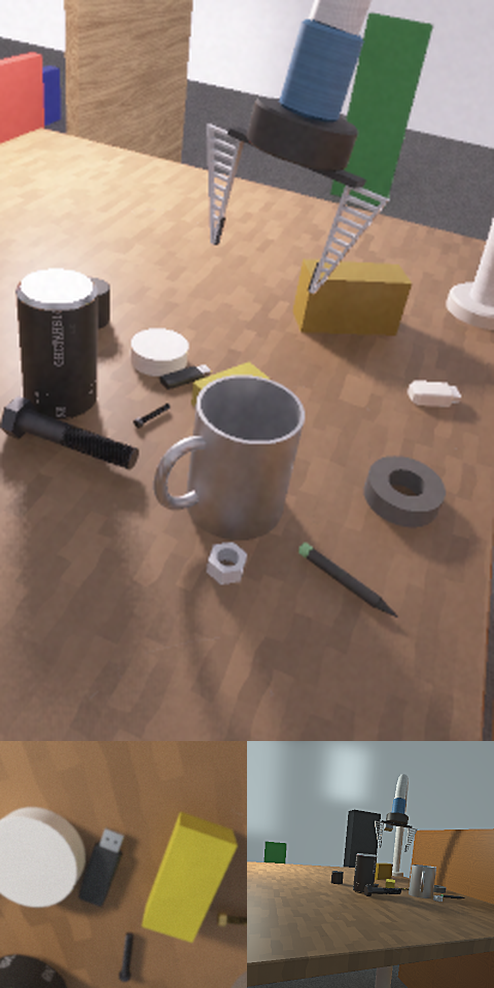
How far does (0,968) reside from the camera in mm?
269

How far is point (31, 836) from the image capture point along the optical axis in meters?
0.222

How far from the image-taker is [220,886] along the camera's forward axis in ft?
0.781

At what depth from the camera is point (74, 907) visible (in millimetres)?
262

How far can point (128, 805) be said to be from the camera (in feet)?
0.743
